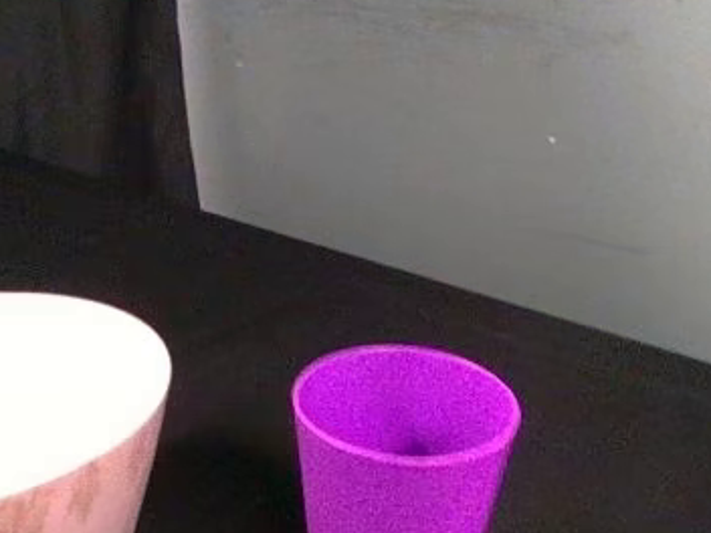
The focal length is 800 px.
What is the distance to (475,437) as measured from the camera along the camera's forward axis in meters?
0.251

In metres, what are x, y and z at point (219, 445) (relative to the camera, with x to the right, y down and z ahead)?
(-0.062, 0.081, 0.354)

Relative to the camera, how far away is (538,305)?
2.727 feet

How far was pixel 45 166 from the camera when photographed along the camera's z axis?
2.472 ft

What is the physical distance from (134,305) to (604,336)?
0.922ft

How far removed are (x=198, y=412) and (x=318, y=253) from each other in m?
0.210

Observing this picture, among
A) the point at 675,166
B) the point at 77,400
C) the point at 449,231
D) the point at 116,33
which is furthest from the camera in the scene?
the point at 116,33

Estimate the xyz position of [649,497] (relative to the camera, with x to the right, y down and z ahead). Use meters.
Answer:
(0.123, 0.097, 0.335)

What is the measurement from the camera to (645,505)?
0.331m

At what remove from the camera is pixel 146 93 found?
933 millimetres

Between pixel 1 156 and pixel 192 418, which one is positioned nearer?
pixel 192 418

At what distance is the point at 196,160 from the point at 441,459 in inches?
36.03

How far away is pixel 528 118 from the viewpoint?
78.5cm

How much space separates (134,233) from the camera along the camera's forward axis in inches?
23.34

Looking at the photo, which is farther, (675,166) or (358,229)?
(358,229)

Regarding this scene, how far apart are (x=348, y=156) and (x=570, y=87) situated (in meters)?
0.272

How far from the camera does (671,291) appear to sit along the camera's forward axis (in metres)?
0.751

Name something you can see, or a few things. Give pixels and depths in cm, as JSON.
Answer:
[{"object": "cup", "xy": [404, 497], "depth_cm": 21.0}]
